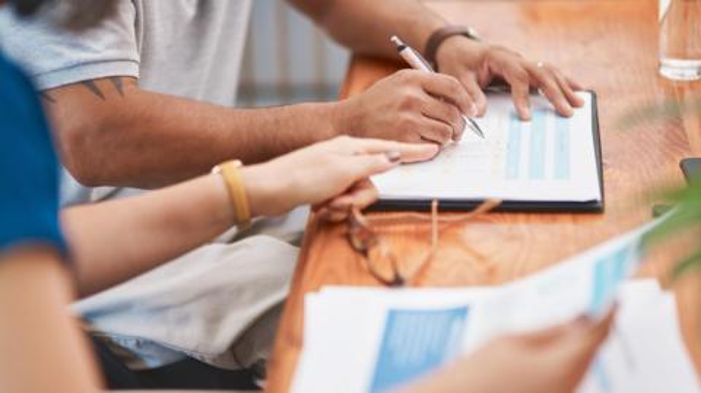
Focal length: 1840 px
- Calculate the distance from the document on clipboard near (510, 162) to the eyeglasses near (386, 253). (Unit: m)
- About 0.203m, straight-line.
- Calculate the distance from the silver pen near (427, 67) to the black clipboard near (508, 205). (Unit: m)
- About 0.260m, straight-line.
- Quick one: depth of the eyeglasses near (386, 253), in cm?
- Approximately 164.0cm.
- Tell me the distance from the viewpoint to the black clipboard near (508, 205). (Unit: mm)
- 1711mm from the camera.
